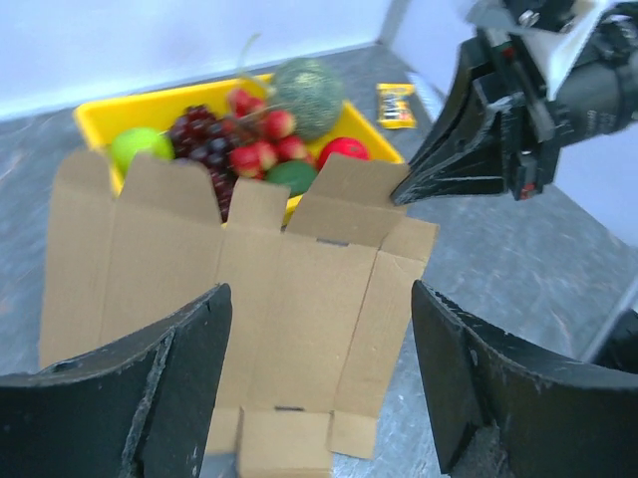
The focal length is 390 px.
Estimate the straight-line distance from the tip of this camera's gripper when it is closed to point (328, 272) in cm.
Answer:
19.1

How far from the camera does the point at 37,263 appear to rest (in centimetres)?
40.9

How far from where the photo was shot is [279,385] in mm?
373

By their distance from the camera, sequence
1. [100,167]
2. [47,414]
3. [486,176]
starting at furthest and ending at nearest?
1. [100,167]
2. [486,176]
3. [47,414]

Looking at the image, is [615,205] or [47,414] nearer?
[47,414]

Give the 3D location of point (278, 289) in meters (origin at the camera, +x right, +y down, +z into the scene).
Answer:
(-0.040, 0.042, 0.336)

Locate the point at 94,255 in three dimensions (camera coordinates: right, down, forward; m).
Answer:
(-0.178, 0.012, 0.299)

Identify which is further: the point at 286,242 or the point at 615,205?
the point at 615,205

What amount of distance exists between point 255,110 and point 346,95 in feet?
0.827

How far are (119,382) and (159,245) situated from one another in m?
0.256

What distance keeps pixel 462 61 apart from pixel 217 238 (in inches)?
8.34

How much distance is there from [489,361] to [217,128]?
475 mm

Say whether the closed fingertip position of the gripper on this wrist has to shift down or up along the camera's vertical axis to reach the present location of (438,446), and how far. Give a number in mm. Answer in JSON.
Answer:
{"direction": "down", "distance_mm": 40}

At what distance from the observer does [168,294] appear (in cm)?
31.5

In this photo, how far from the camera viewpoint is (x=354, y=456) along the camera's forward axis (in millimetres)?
383

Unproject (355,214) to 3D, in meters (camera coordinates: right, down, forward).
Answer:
(0.024, -0.020, 0.307)

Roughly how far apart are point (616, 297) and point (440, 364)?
26.37 inches

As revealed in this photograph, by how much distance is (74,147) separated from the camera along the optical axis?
50.7 cm

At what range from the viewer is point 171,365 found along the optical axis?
0.090m

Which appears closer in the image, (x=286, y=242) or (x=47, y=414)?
(x=47, y=414)

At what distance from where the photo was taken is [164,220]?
0.300 meters

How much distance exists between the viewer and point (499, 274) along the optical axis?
1.897 ft

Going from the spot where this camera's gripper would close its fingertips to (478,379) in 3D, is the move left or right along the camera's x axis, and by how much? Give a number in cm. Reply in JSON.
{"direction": "right", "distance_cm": 3.5}

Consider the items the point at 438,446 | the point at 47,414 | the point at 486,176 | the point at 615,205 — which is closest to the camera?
the point at 47,414

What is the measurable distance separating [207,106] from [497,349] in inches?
22.41

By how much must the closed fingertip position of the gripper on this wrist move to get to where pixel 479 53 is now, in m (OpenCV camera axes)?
(0.083, -0.117, 0.053)

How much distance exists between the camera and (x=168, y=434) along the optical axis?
88 millimetres
